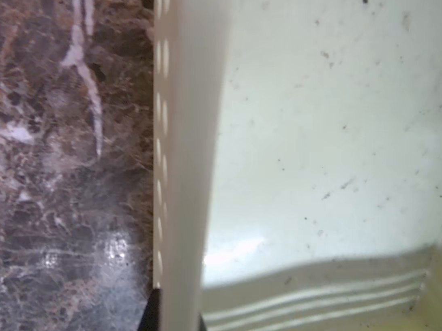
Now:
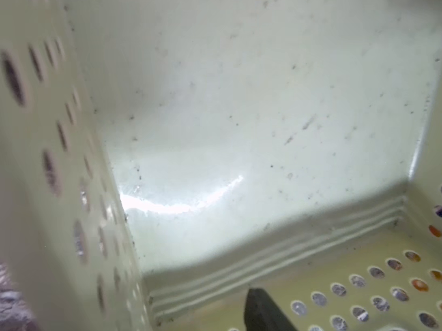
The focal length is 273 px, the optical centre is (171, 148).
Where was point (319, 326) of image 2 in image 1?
out of view
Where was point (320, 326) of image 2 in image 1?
out of view
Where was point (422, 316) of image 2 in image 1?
out of view
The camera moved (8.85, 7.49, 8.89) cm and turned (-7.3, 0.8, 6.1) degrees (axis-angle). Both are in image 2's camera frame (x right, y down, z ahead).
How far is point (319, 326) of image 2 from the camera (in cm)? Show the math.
Match in image 1: out of view, so can't triangulate
Depth: about 15.5 cm
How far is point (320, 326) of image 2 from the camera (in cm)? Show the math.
Match in image 1: out of view, so can't triangulate
Depth: about 15.5 cm
